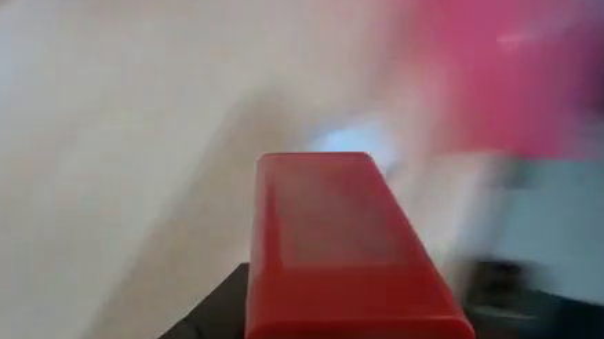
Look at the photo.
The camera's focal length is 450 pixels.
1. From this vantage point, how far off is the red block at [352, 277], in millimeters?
~65 millimeters.
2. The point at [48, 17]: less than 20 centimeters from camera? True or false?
True.
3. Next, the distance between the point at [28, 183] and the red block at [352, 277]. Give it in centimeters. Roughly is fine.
~12 centimeters.
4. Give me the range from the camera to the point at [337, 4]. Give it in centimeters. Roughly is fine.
~24 centimeters.
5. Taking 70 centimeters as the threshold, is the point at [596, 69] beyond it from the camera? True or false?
False.
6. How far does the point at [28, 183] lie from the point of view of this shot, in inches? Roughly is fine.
~6 inches.
